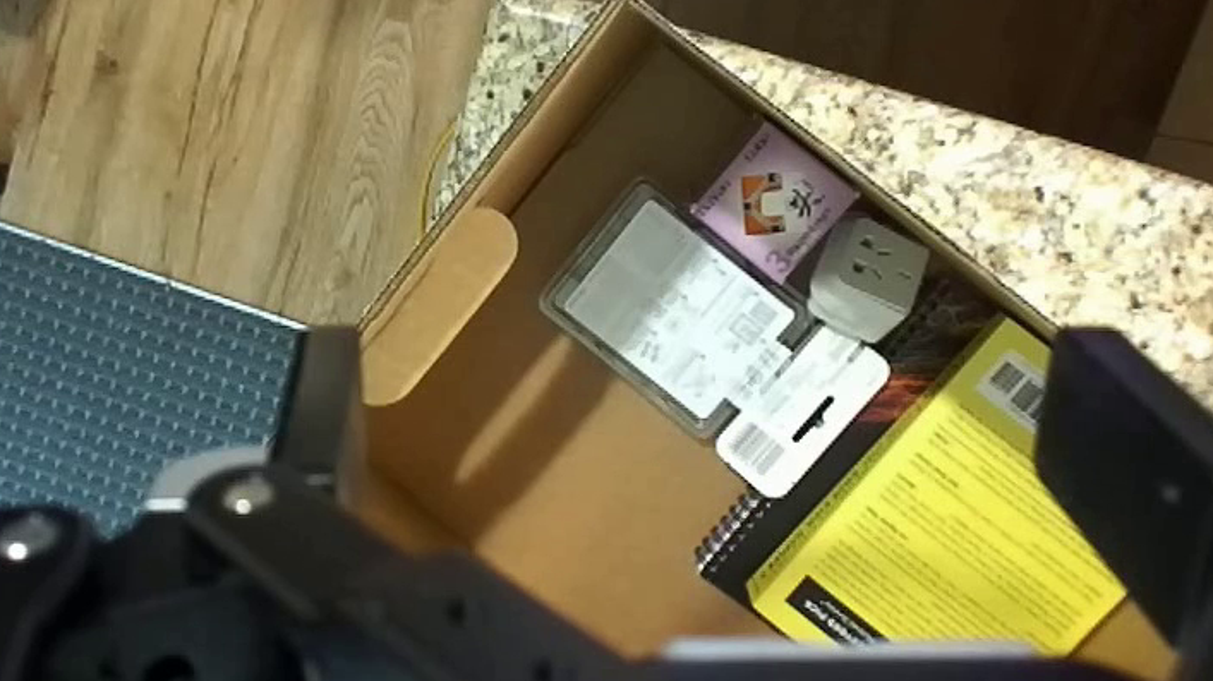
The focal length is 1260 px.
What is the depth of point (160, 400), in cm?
162.4
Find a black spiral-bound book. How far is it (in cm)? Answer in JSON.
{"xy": [812, 496], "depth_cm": 69.9}
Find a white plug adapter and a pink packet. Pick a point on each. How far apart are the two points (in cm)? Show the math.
White plug adapter: pixel (869, 277), depth ≈ 65.2 cm
Pink packet: pixel (772, 199), depth ≈ 64.3 cm
Gap in the image plane ≈ 6.5 cm
Depth gap = 65.2 − 64.3 = 0.9 cm
Total distance = √(gap in the image plane² + depth gap²) = √(6.5² + 0.9²) = 6.6 cm
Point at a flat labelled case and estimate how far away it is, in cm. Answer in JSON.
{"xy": [664, 302], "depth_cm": 70.1}
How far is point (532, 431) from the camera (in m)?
0.747
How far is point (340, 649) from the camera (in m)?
0.093
